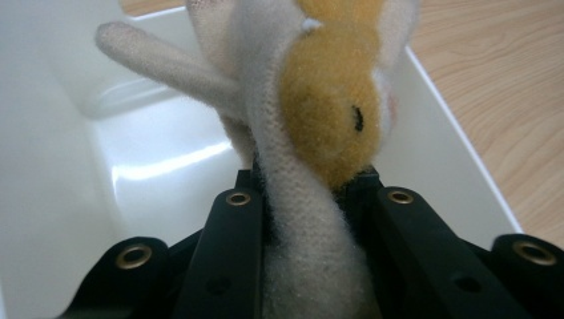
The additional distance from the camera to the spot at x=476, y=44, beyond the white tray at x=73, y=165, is 12.5 cm.
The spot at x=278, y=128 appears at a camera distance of 8.2 cm.
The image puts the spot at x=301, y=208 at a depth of 8.0 cm.
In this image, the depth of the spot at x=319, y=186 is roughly 8.2 cm.
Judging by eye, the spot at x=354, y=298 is 7.4 cm from the camera.
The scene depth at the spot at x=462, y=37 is 31.1 cm.
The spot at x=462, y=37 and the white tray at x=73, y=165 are 37.9 cm apart.
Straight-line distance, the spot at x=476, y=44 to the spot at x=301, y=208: 33.9 cm.
